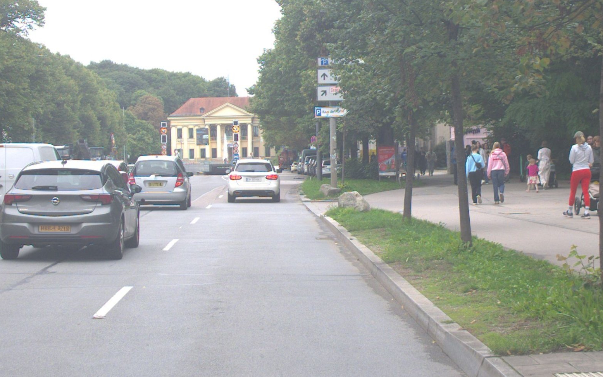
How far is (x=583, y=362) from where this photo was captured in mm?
8414

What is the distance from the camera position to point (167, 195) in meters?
37.2

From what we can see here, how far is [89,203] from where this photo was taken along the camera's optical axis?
724 inches

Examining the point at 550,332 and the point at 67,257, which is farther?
the point at 67,257

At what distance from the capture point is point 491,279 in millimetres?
13342

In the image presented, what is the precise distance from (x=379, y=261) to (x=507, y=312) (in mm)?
7253

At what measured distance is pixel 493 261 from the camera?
49.5 ft

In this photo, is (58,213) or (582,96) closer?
(58,213)

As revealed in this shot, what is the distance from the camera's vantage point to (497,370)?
8562 millimetres

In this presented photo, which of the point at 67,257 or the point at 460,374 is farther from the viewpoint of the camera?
the point at 67,257

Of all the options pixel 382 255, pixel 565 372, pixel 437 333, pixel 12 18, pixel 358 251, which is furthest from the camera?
pixel 12 18

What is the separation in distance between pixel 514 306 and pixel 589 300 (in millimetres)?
1515

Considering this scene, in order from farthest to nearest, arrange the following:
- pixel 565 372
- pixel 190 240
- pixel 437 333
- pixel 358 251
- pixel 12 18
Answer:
1. pixel 12 18
2. pixel 190 240
3. pixel 358 251
4. pixel 437 333
5. pixel 565 372

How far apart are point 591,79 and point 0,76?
33.6 m

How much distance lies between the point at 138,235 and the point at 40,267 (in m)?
3.16

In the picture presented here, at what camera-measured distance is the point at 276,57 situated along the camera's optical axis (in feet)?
239

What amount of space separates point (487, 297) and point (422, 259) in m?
4.12

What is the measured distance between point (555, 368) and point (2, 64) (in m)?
69.5

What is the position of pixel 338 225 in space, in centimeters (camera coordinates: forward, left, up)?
(2686, -75, -74)

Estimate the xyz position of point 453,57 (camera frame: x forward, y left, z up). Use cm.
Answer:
(1633, -186, 159)

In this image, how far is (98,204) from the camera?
18.4 metres

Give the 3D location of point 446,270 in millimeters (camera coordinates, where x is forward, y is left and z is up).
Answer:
(14933, -1629, -910)

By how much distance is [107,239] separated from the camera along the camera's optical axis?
1835 cm
